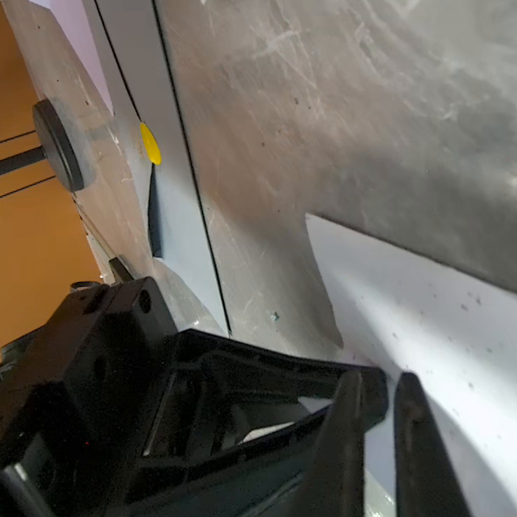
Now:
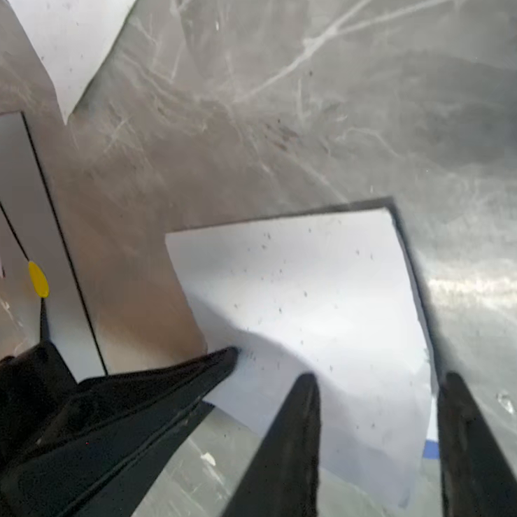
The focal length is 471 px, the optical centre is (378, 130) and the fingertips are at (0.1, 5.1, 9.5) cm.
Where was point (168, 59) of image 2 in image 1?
out of view
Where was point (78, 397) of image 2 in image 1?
[189, 367]
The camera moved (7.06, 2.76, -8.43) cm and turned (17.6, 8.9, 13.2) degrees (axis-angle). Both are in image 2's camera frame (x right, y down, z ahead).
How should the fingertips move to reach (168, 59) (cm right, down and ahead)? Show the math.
Same point in image 1: out of view, so can't triangulate
Depth ≈ 18.7 cm
Right of the camera ≈ -8.3 cm
Down from the camera ≈ -2.6 cm
From the fingertips = (right, down, depth) − fingertips = (-8.3, -2.6, 18.7) − (0.1, 5.1, 9.5) = (-8.4, -7.7, 9.2) cm
Between the fingers? no
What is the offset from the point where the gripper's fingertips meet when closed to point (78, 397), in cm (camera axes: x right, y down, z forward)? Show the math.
Same point in image 1: (189, 367)
Lens distortion: small
Without the rotation = (189, 367) rotated by (-17.6, -8.9, -13.2) degrees = (133, 690)
Parallax in y = 690 − 397 = 293 px
Pixels from centre = 690 − 130 = 560 px
Depth = (focal length × move down − pixels from centre × move ahead) ÷ parallax = (471 × 2.76 − 560 × (-8.43)) ÷ 293 = (1299.96 − (-4720.8)) ÷ 293 = 6020.76 ÷ 293 = 20.5 cm
Right of the camera ≈ -13.1 cm
Down from the camera ≈ 10.8 cm
From the fingertips = (right, down, depth) − fingertips = (-13.1, 10.8, 20.5) − (0.1, 5.1, 9.5) = (-13.2, 5.7, 11.0) cm
Between the fingers? no
